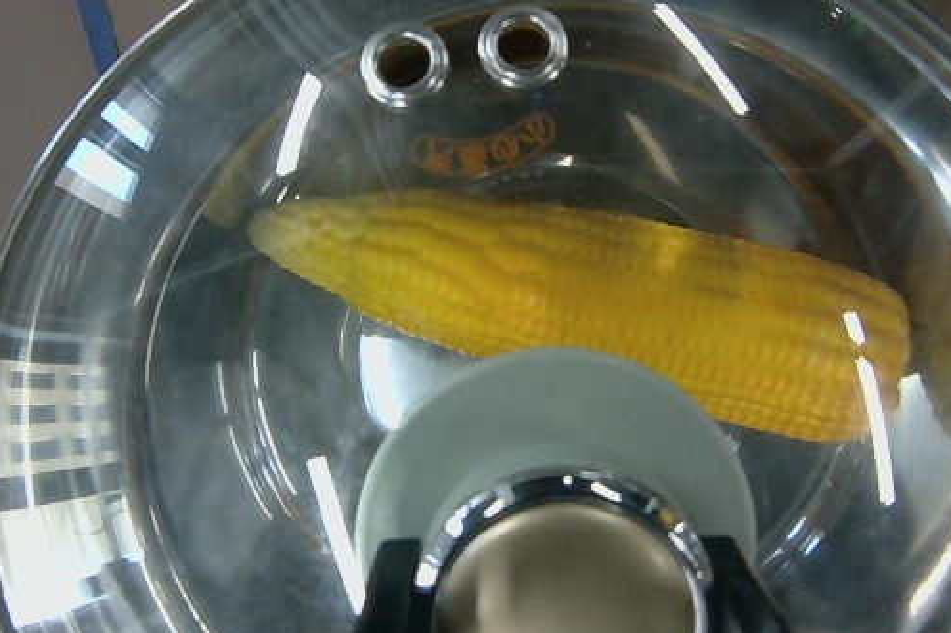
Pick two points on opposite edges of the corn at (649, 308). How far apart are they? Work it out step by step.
True size ≈ 16.9 cm
Opposite edges: (262, 212), (903, 372)
Size in pixels = √((903 − 262)² + (372 − 212)²) = 661 px
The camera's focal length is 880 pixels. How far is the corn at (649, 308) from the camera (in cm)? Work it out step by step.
Depth = focal length × true size ÷ size in pixels = 880 × 16.9 ÷ 661 = 22.5 cm
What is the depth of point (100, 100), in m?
0.18
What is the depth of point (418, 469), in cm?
15.3
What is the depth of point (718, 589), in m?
0.14
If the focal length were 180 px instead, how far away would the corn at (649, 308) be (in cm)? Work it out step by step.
Depth = focal length × true size ÷ size in pixels = 180 × 16.9 ÷ 661 = 4.6 cm
